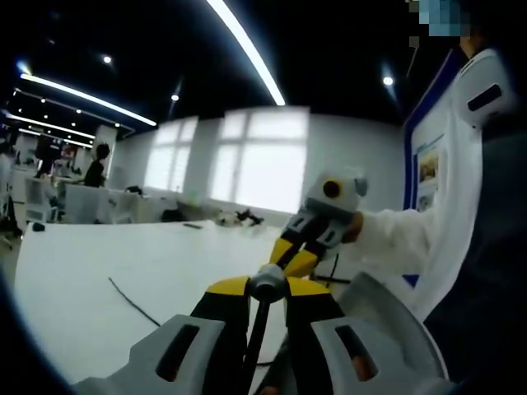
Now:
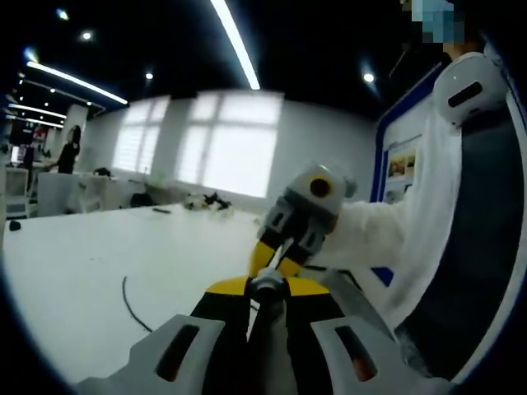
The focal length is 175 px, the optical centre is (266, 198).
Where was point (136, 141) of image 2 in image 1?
[167, 161]
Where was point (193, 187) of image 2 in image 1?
[225, 204]
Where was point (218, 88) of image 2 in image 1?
[245, 106]
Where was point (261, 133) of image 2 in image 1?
[291, 148]
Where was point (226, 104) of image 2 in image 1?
[254, 121]
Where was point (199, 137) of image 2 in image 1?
[230, 155]
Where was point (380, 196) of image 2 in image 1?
[413, 203]
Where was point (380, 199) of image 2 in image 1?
[413, 206]
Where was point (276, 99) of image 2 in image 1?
[302, 113]
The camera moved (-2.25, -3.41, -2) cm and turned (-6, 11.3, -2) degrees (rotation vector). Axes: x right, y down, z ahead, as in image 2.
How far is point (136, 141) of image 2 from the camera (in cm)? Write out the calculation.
Same point in image 1: (167, 161)
Lens distortion: too large to triangulate
Estimated depth ≈ 282.4 cm
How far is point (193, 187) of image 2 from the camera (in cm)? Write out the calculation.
Same point in image 1: (225, 204)
Lens distortion: small
With the camera's turn undone = (225, 204) rotated by (6, -11.3, 2) degrees = (186, 183)
Disparity in x = 186 - 193 = -7 px, too small to triangulate
Estimated depth ≈ 273.5 cm
